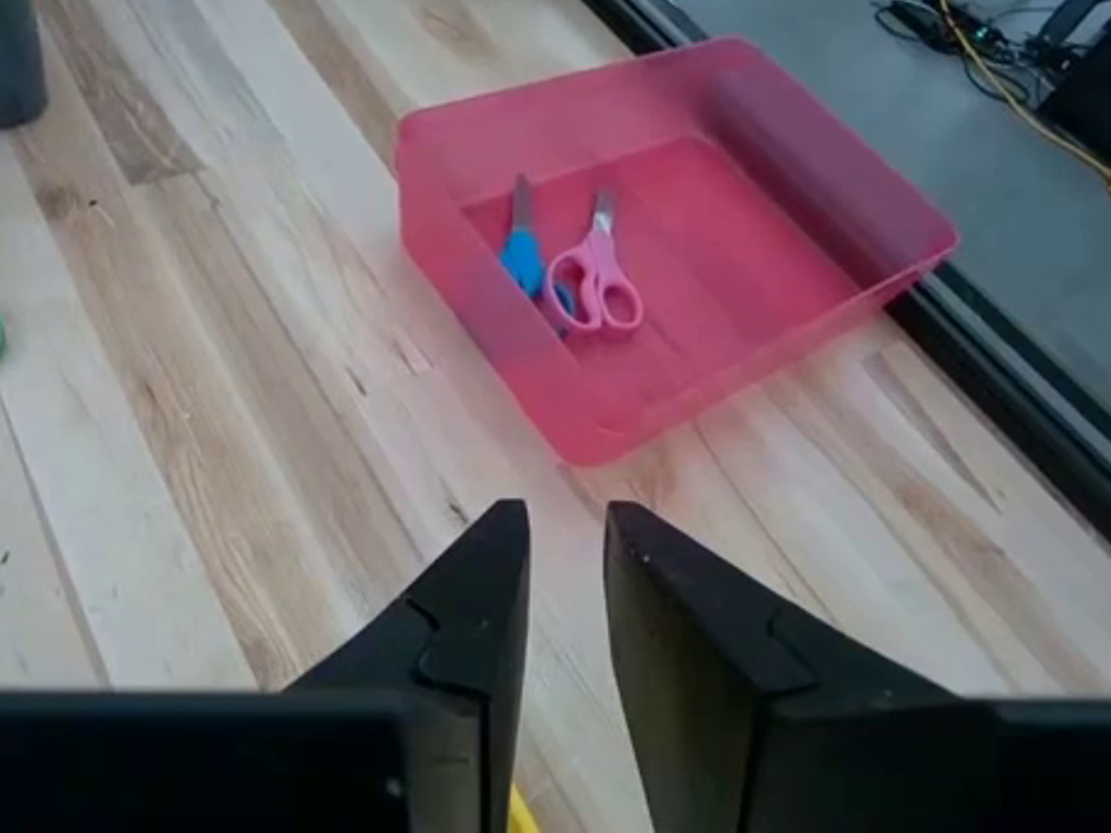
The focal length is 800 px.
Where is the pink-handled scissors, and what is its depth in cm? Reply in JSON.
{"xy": [604, 306], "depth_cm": 41.5}
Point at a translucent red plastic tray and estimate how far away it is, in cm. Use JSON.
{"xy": [777, 233], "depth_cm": 49.3}
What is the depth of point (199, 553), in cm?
31.3
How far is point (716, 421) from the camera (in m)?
0.407
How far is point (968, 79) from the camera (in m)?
2.552
